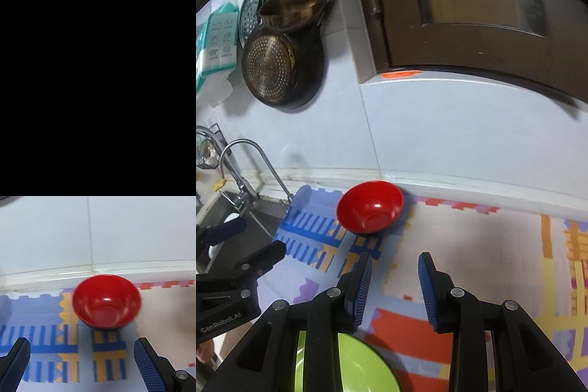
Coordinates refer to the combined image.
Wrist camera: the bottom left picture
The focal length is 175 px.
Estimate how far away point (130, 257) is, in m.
0.352
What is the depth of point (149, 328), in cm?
31.3
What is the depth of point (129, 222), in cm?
29.3
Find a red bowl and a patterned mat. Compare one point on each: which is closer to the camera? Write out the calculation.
Red bowl: pixel (107, 305), depth ≈ 33.9 cm
Patterned mat: pixel (38, 351), depth ≈ 30.1 cm
Compare the depths: 30.1 < 33.9
Answer: patterned mat
